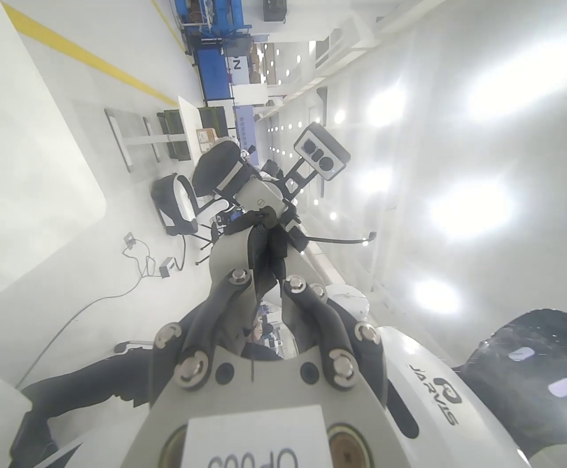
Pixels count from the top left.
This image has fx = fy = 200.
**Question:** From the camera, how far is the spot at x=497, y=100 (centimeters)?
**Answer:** about 280.3 cm

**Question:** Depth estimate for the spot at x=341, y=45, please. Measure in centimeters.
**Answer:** about 439.1 cm

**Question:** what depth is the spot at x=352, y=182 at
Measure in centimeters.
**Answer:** about 503.9 cm

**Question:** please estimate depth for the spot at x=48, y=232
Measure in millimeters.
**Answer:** about 357 mm

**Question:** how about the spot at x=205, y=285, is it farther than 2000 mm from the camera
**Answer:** yes

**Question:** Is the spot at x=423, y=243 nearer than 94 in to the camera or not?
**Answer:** no

